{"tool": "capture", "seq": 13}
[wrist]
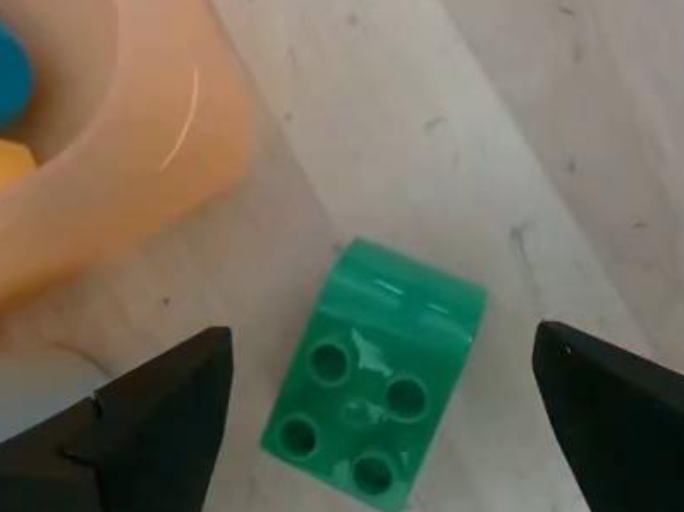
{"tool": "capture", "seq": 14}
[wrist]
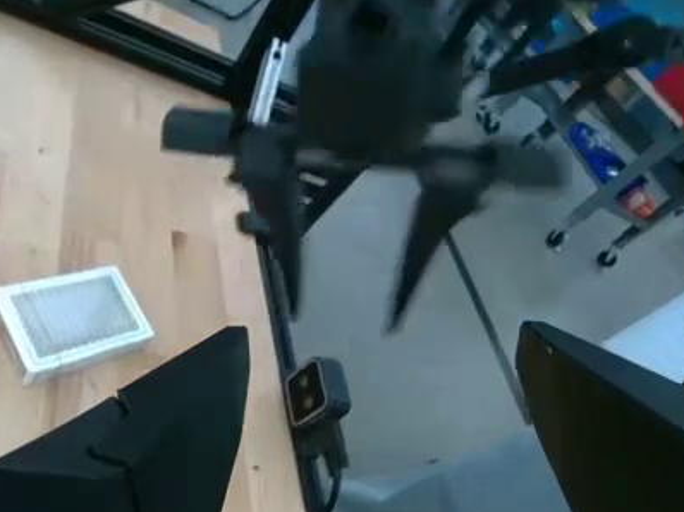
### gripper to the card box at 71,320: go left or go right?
left

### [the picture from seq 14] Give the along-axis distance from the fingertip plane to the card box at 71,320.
240 mm

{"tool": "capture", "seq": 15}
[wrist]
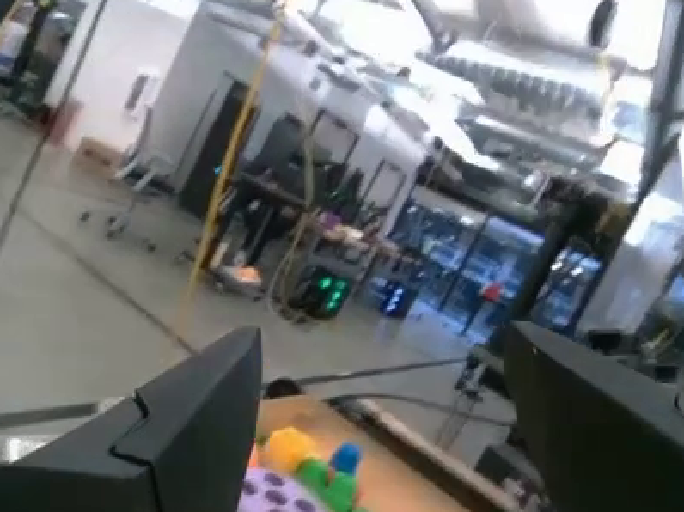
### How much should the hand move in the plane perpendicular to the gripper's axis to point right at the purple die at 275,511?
left by 48 mm, down by 249 mm

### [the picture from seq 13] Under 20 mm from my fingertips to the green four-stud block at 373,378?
yes

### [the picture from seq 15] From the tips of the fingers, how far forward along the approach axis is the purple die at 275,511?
201 mm

